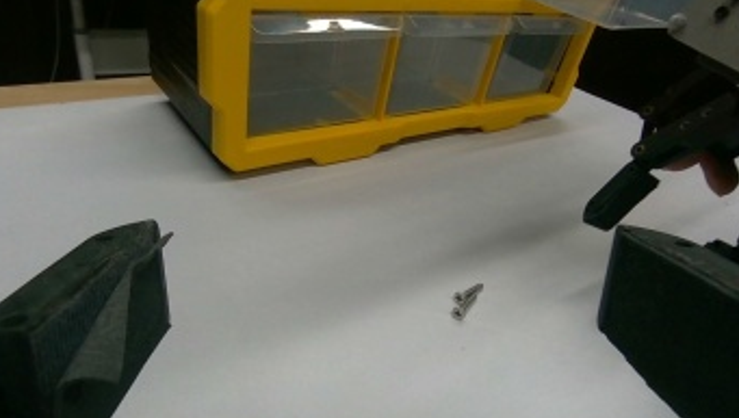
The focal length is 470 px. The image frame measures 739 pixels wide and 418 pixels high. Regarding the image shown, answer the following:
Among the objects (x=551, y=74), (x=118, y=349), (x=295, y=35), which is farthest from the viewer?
(x=551, y=74)

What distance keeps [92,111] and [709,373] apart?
0.415 m

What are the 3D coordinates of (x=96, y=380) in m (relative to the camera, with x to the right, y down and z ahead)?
(-0.040, 0.025, 0.066)

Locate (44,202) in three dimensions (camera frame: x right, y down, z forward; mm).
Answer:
(-192, -4, 263)

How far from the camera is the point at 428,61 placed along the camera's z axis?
38.7 centimetres

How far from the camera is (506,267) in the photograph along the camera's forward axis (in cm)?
29.4

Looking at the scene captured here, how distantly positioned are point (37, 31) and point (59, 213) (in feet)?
4.580

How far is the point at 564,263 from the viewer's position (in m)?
0.310

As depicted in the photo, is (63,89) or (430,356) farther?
(63,89)

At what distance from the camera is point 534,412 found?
0.209 metres

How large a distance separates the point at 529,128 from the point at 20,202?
1.472ft

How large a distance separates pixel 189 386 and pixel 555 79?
0.472 meters

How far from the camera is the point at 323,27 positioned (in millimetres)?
291

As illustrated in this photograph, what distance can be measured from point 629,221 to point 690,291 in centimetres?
33.0

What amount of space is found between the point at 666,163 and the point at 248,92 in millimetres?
241

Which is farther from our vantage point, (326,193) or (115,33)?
(115,33)

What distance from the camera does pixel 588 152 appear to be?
0.474 metres

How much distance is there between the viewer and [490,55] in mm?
425

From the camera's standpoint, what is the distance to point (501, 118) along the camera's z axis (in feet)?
1.541

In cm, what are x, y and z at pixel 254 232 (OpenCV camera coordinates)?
(-6.9, 1.4, 27.6)

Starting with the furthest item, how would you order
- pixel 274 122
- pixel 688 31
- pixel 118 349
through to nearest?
1. pixel 274 122
2. pixel 688 31
3. pixel 118 349

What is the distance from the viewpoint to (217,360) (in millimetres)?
199
